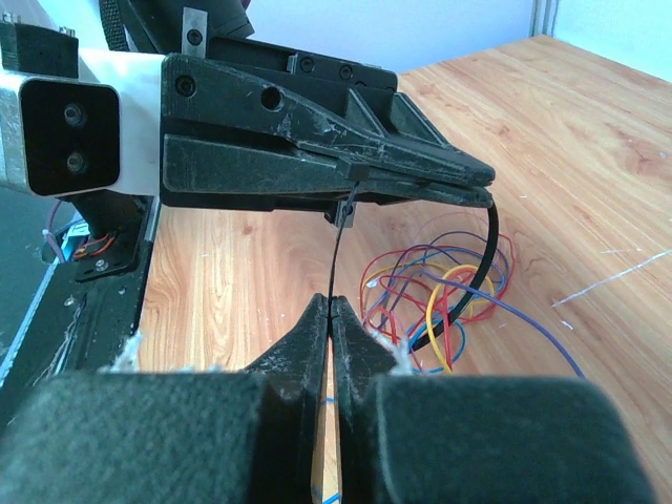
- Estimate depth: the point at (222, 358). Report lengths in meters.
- 0.346 m
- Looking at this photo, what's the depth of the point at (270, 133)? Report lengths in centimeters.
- 15.0 cm
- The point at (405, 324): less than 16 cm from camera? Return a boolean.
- false
